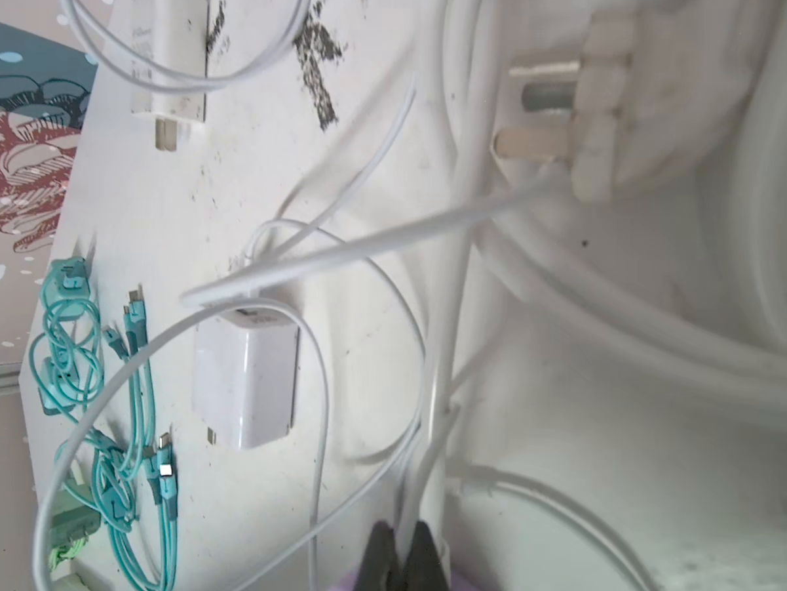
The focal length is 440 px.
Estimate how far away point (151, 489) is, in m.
0.335
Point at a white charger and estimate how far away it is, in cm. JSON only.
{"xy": [248, 342], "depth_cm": 17.6}
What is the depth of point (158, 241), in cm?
29.9
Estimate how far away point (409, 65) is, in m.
0.146
